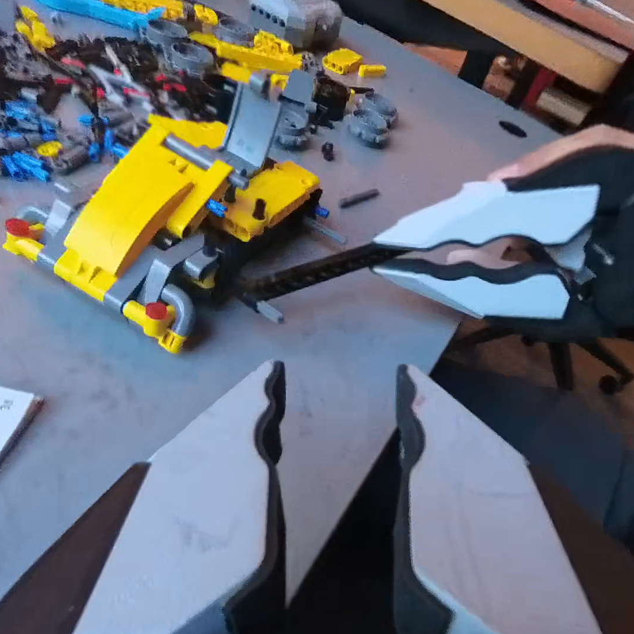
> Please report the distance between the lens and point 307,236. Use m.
0.299 m
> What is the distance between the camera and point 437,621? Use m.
0.060 m
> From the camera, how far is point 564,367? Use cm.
118.1 cm
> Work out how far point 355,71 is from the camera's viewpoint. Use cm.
54.9 cm
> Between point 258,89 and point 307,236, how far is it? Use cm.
7.9 cm
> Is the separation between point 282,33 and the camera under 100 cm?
yes
